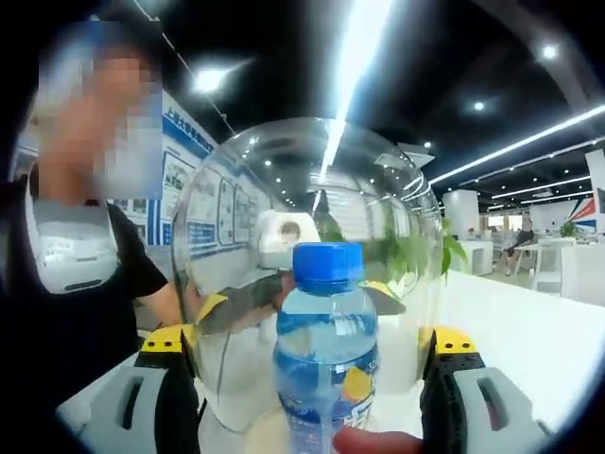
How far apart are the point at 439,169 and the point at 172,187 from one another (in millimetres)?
5000

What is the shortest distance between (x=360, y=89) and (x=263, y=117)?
1.544 metres

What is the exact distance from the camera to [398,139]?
307.5cm

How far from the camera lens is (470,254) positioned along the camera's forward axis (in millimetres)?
2844

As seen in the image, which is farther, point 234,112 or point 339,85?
point 234,112

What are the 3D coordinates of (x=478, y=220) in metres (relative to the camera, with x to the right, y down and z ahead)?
(5.106, -0.357, 4.501)

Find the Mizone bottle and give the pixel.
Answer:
(324, 350)

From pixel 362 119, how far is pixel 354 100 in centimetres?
46.2

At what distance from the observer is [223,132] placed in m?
2.875

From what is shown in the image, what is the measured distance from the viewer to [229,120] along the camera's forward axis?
2.702 m

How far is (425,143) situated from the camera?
9.752 ft

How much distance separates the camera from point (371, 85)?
1939 millimetres

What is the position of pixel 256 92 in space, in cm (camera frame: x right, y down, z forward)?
(-71.8, -186.4, 211.4)

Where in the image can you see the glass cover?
(241, 203)

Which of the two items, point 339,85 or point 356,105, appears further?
point 356,105

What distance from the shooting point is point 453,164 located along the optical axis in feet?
11.044

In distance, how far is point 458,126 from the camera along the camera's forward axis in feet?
7.299

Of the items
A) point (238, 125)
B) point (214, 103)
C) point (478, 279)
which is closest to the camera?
point (478, 279)

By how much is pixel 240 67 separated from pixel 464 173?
4.952m
